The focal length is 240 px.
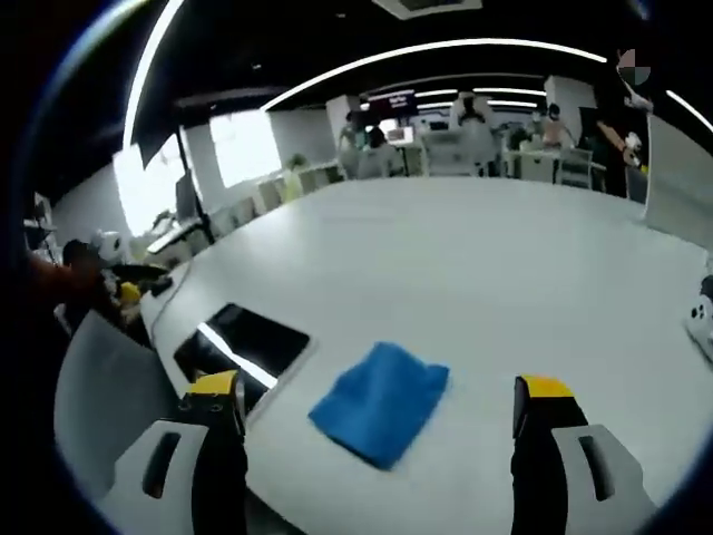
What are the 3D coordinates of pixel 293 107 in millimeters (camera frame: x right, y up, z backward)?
(-1768, 3932, -4399)

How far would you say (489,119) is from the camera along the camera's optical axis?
1867 mm

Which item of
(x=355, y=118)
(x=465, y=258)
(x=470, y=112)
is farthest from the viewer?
(x=355, y=118)

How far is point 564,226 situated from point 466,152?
5.523ft

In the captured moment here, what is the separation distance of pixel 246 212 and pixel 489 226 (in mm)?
4170

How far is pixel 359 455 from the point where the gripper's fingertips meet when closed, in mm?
101

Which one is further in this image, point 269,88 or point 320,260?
point 269,88

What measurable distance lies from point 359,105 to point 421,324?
6002 mm

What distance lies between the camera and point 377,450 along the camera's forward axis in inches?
5.64

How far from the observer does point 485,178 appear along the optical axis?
89.0 cm

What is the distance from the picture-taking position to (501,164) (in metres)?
2.275

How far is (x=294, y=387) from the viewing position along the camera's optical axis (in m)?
0.223

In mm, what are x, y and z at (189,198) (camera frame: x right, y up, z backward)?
(-808, 334, -806)

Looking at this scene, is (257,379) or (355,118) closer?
(257,379)

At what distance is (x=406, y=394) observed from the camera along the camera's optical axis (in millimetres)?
185

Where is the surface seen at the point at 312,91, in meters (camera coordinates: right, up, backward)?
(-1.281, 4.187, -4.165)

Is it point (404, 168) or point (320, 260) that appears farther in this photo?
point (404, 168)

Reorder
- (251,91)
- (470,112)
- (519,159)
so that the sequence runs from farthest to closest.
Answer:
1. (251,91)
2. (519,159)
3. (470,112)

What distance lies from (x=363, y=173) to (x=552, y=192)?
1.998 metres

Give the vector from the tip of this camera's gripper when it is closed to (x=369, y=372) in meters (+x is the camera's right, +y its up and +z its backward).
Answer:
(-0.010, -0.038, -0.077)

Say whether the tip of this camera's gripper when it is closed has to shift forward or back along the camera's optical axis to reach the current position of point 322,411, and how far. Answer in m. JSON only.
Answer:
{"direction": "forward", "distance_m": 0.056}

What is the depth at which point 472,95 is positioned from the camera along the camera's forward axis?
5.798 ft

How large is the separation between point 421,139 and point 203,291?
2084 millimetres

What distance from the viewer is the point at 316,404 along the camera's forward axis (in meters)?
0.200

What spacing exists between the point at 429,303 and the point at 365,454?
206 mm

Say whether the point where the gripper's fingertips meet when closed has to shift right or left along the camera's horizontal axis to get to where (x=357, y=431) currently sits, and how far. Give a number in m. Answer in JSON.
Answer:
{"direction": "left", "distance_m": 0.020}

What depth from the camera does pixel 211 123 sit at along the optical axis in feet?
10.396
